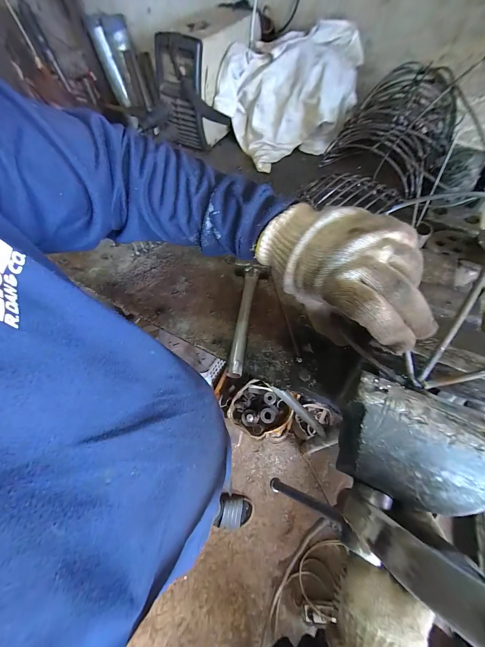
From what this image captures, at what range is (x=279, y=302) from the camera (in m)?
0.485

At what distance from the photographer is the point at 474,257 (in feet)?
1.495

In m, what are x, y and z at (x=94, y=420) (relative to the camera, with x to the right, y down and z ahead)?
(-0.112, 0.073, 0.190)

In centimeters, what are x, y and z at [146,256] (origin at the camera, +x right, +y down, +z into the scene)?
(-20.9, -14.5, 55.0)

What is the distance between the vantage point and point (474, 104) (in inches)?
28.40

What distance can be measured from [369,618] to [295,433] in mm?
976

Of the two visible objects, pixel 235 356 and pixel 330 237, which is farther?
pixel 235 356

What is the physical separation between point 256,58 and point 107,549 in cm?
103.3

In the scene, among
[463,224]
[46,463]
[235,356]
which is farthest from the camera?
[463,224]

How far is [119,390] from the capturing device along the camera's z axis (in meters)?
0.211

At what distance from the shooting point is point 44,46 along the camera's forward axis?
0.849 meters

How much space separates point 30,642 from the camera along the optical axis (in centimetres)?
12.0

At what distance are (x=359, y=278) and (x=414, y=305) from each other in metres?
0.043

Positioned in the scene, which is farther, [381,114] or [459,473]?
[381,114]

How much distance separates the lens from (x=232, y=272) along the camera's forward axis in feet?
1.726

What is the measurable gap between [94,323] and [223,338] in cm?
25.7

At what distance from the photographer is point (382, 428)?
182 millimetres

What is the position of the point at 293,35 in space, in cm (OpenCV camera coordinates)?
(13.6, -76.2, 66.8)

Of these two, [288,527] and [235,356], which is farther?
[288,527]

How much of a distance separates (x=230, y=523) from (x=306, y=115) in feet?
4.538

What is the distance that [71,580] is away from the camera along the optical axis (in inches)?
5.68

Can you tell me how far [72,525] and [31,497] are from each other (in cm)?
3.6

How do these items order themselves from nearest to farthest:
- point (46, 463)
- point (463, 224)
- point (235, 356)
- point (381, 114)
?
1. point (46, 463)
2. point (235, 356)
3. point (463, 224)
4. point (381, 114)
